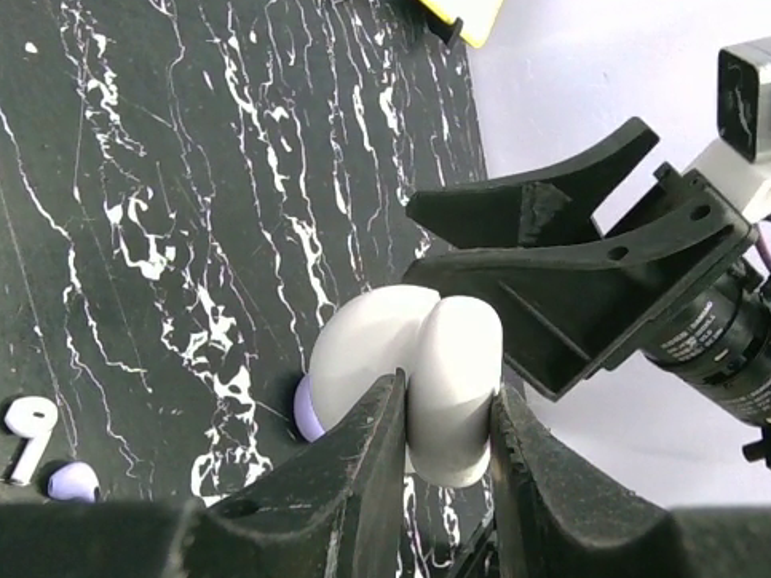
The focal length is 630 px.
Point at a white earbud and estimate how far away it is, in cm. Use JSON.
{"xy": [31, 419], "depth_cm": 23.5}
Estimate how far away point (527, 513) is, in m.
0.083
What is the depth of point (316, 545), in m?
0.060
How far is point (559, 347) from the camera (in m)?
0.257
